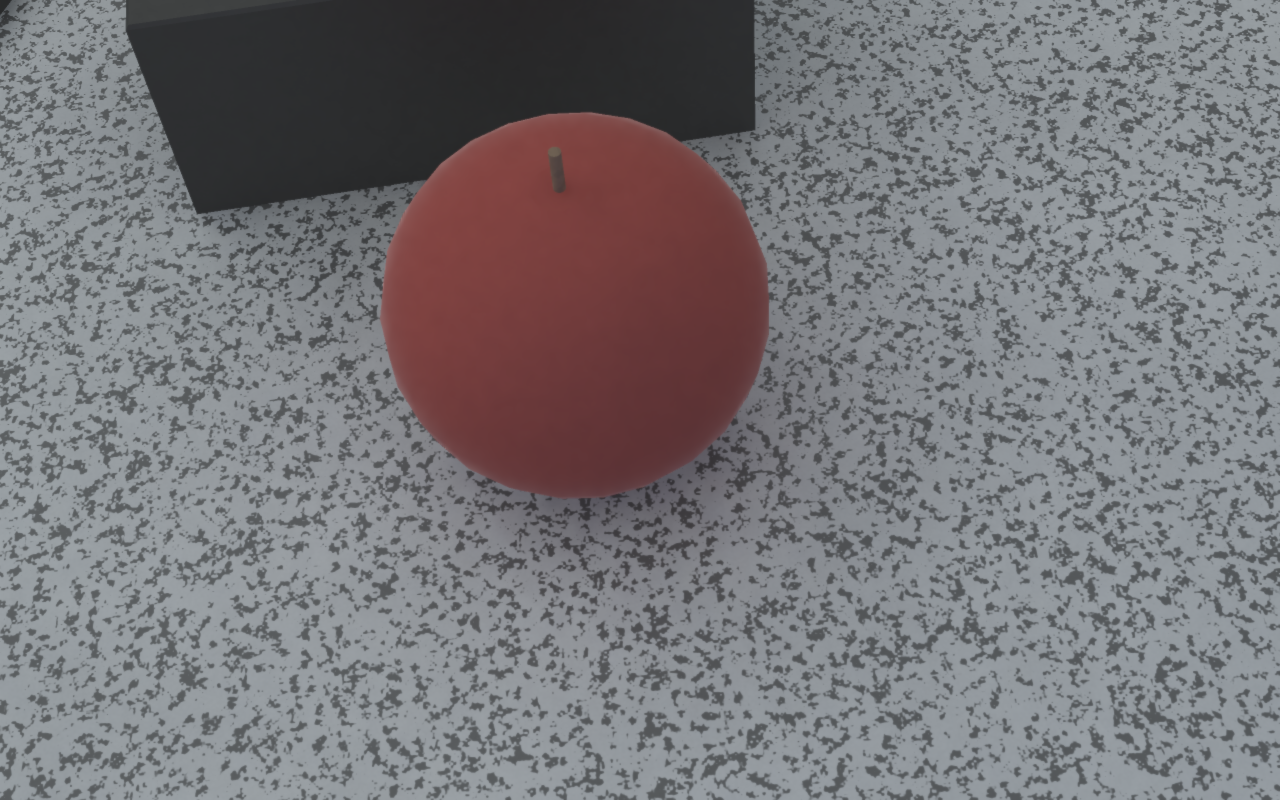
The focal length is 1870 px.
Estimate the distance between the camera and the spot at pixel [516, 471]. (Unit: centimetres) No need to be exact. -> Estimated at 37 centimeters.
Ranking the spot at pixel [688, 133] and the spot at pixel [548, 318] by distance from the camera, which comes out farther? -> My answer is the spot at pixel [688, 133].
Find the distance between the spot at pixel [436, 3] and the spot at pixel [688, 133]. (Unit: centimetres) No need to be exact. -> Around 8 centimeters.
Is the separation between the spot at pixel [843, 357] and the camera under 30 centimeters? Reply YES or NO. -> NO
